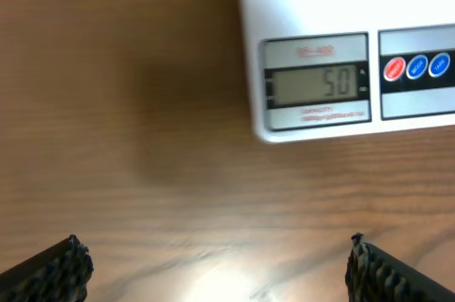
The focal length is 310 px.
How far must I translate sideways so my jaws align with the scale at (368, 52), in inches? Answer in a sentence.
The lateral move that lines the hand up with the scale at (368, 52) is 3.6 inches right.
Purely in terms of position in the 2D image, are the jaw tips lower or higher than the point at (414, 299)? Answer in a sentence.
The jaw tips are higher in the 2D image.
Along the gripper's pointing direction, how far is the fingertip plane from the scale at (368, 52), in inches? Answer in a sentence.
In the pointing direction, the distance still to close between the jaws and the scale at (368, 52) is 4.9 inches.
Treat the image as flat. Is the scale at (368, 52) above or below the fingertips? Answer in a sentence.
The scale at (368, 52) appears above the fingertips in the image.
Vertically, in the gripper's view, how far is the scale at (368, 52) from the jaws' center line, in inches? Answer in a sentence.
In end-effector coordinates, the vertical delta from the gripper's pointing axis to the scale at (368, 52) is 1.8 inches up.
